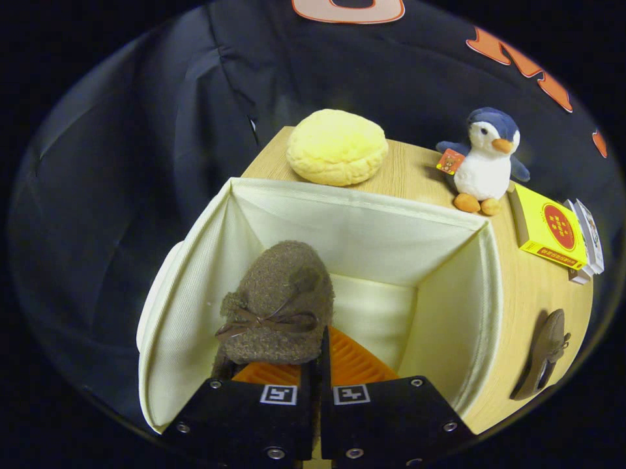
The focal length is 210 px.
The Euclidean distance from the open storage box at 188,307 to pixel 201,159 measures six hundred twenty-three millimetres.
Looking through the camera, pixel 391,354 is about two hundred three millimetres away.
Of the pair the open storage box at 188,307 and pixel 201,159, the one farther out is pixel 201,159.
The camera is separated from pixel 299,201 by one hundred sixty-three millimetres.
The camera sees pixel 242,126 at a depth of six hundred twenty-one millimetres.
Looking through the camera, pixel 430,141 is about four hundred eighty-eight millimetres away.
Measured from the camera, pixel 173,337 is one hundred ten millimetres away.
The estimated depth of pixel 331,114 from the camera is two hundred eighty millimetres.
